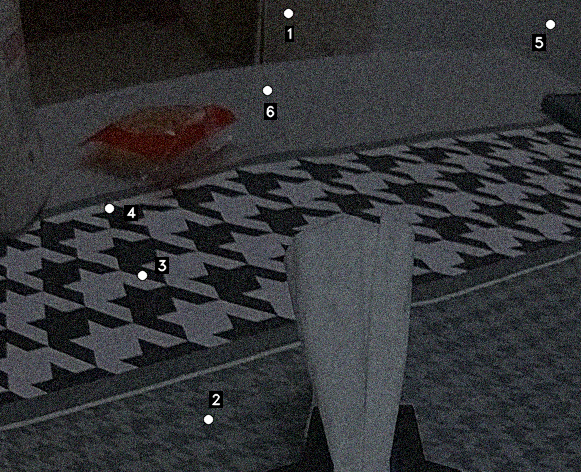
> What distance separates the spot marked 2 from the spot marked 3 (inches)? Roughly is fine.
3 inches
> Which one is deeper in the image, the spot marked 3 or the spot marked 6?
the spot marked 6
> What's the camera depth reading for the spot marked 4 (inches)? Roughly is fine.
11 inches
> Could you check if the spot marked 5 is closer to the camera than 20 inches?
no
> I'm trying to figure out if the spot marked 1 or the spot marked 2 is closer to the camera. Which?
the spot marked 2
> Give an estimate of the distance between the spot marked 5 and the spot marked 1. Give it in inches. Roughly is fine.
33 inches
